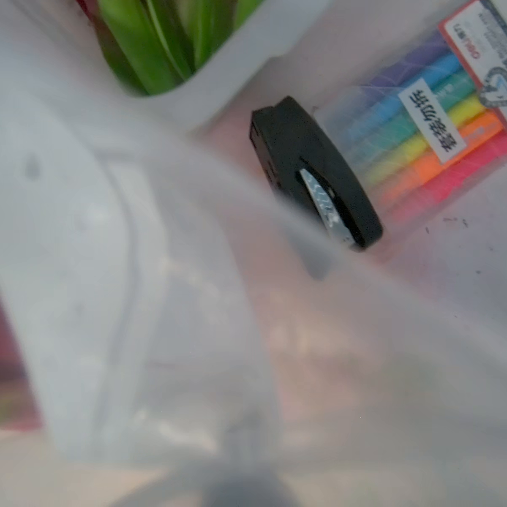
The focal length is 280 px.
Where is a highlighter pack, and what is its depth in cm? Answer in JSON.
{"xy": [416, 129], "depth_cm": 18.7}
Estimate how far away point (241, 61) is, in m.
0.10
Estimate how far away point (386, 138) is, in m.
0.19
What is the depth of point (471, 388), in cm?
19.4
